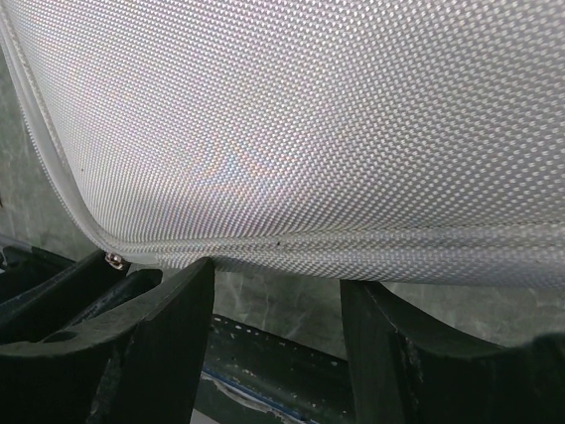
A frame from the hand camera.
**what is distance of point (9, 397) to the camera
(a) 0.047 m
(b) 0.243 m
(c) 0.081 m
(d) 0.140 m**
(a) 0.047 m

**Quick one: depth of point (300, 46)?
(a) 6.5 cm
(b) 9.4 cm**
(b) 9.4 cm

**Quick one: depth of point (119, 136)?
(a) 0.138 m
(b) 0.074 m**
(a) 0.138 m

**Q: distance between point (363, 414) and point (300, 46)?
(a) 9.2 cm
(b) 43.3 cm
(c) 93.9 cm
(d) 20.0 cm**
(a) 9.2 cm

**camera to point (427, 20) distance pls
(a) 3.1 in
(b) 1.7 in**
(a) 3.1 in

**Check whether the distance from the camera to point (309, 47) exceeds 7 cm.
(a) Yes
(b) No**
(a) Yes

